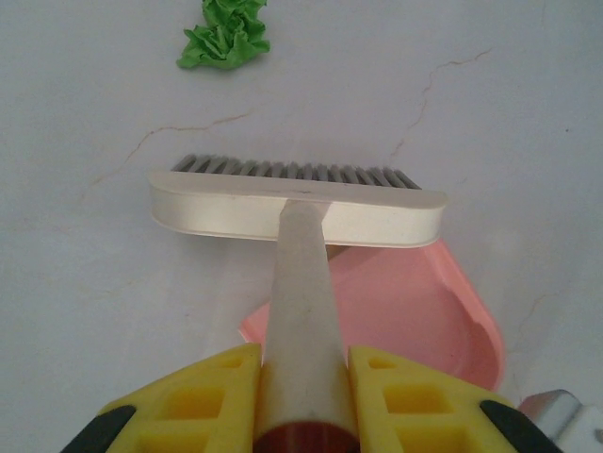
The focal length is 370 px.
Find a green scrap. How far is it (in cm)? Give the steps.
Location: (222, 44)
Opposite edges: (186, 34), (262, 34)
Size in the image = 262 - 186 = 76 px
Physical size ~ 5.3 cm
Depth = focal length * physical size / size in the image = 370 * 5.3 / 76 = 25.8 cm
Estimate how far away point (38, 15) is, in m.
0.259
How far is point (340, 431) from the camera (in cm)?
6.8
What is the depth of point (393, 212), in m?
0.178
